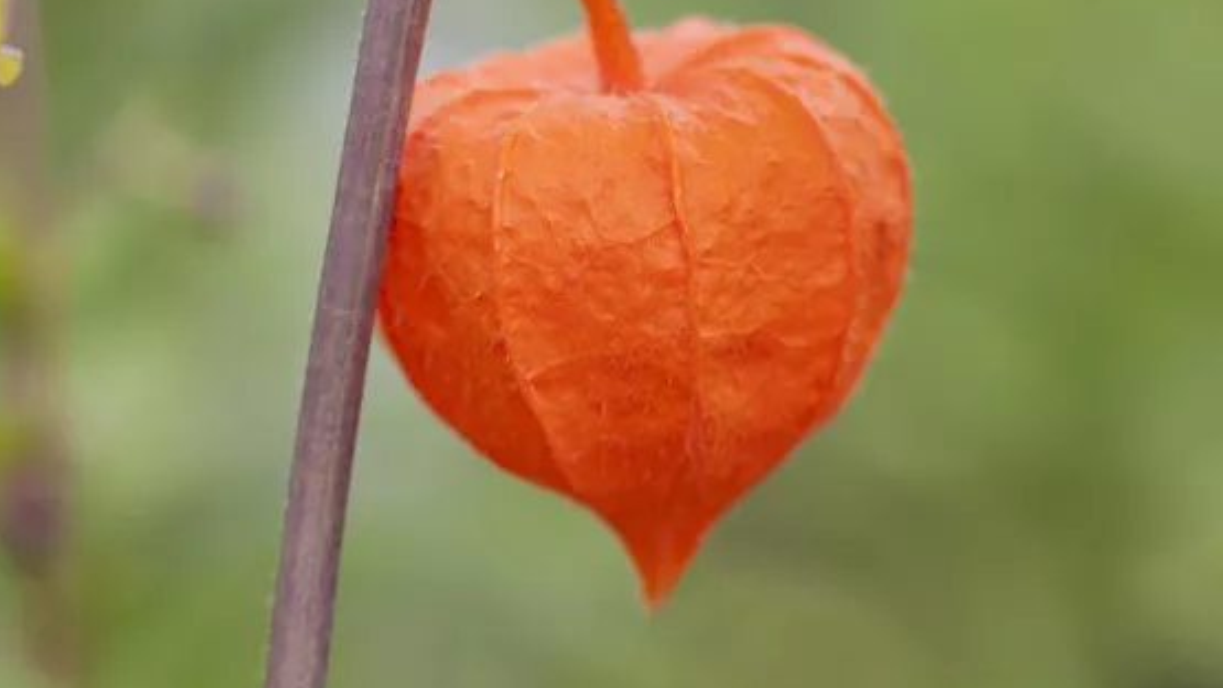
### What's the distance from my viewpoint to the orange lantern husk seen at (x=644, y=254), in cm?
26.1

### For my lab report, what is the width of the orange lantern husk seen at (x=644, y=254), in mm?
42

